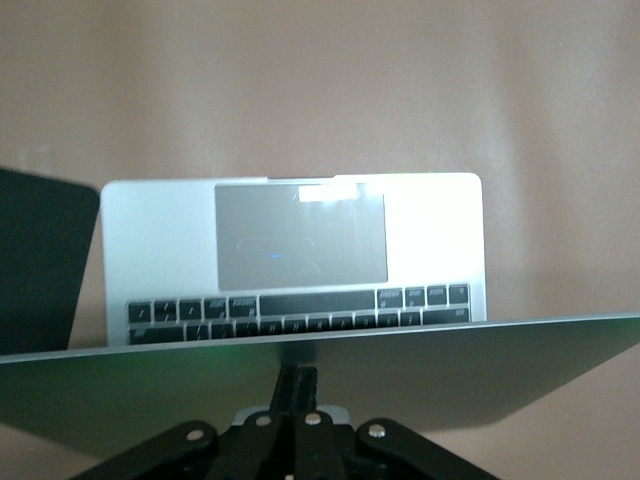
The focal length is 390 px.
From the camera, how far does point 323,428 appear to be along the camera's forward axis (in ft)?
0.368

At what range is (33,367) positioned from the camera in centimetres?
14.3

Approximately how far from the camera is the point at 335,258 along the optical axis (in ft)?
1.018

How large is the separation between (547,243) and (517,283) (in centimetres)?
4.5

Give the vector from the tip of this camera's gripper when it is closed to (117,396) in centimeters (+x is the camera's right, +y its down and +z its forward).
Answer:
(-8.3, 0.7, 1.1)

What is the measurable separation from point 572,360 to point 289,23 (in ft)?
1.024

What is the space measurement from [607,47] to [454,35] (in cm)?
14.4

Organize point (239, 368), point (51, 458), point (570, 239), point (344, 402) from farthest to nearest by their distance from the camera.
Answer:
point (570, 239), point (51, 458), point (344, 402), point (239, 368)

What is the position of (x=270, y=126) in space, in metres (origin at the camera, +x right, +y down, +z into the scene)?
(-0.043, -0.095, 0.314)

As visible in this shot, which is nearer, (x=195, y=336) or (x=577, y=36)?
(x=195, y=336)

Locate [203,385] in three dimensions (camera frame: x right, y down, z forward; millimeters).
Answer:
(-54, 63, 173)

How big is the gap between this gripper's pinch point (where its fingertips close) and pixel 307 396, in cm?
3.1

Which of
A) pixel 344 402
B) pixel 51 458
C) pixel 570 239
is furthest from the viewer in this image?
pixel 570 239

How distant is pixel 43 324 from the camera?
291 millimetres

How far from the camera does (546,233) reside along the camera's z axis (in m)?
0.337

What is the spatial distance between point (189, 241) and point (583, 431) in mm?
372

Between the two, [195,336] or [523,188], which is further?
[523,188]

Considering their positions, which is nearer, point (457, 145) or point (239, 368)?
point (239, 368)

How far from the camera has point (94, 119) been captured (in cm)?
29.9

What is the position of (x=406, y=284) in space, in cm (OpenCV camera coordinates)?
(6.8, 3.3, 31.6)

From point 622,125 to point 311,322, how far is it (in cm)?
33.0

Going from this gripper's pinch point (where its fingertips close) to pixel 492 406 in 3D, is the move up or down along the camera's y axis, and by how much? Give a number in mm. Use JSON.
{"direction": "down", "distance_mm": 55}

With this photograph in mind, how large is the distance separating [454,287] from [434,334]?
0.178 metres

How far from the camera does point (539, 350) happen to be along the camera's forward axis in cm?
18.4

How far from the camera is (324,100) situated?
0.319 metres

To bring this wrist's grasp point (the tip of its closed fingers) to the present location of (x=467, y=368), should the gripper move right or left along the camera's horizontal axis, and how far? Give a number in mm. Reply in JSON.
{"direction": "right", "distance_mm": 84}

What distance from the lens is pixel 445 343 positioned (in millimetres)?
164
